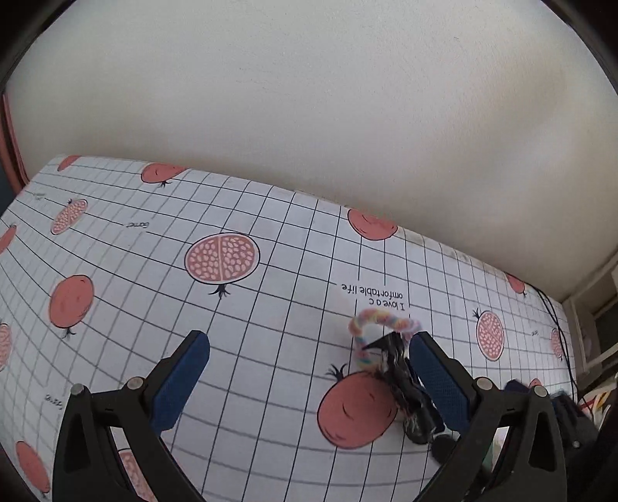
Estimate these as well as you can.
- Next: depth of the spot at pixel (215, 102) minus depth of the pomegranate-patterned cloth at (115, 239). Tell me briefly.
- That's about 40 millimetres.
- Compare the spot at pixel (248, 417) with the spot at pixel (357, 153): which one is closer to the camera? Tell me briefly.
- Going with the spot at pixel (248, 417).
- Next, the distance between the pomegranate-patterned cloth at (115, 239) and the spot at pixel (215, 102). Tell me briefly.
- Roughly 204 millimetres.
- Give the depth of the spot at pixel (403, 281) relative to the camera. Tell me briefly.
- Its depth is about 235 millimetres.
